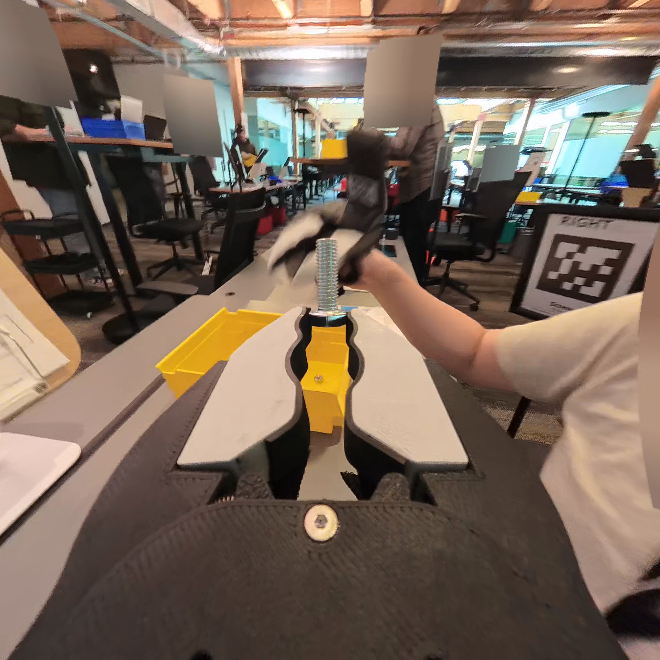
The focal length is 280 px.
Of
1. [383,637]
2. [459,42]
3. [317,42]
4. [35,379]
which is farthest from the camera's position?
[317,42]

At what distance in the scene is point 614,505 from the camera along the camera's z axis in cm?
23.9

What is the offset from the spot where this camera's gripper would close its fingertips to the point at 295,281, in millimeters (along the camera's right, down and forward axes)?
(-32, -36, 117)

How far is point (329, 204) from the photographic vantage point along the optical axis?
13.30 inches

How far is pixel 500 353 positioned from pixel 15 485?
66.3 cm

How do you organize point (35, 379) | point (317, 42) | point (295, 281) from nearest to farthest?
point (295, 281), point (35, 379), point (317, 42)

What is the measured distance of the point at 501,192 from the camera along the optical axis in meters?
2.147

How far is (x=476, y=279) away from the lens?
3088 millimetres

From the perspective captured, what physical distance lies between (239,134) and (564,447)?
17.575ft

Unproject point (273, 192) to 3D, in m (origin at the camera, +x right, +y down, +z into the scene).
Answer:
(-0.975, -2.373, 4.773)

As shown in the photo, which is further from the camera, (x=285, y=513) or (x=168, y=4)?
(x=168, y=4)

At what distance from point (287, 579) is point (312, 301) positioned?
926 mm

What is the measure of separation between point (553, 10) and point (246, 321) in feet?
21.464

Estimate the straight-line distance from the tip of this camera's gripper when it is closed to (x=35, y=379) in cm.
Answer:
40.0

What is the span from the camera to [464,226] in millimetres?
3521

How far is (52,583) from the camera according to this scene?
280 millimetres

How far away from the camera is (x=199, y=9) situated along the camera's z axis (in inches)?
165.41

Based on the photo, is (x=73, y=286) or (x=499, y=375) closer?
(x=499, y=375)

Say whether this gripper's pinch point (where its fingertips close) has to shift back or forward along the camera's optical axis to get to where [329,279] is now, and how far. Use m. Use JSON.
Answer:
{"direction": "back", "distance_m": 0.025}

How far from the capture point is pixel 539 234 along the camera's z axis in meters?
0.723

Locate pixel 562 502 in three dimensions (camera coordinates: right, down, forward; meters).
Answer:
(0.233, 0.173, 0.278)

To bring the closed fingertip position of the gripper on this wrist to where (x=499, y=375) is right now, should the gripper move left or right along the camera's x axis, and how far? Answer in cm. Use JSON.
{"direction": "right", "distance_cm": 23.5}

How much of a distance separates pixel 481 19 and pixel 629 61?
2.641 metres

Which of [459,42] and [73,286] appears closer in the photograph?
[73,286]

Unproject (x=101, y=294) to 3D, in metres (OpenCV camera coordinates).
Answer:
(-1.878, -0.295, 2.277)

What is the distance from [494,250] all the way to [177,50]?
6.555m

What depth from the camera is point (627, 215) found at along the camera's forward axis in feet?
1.917
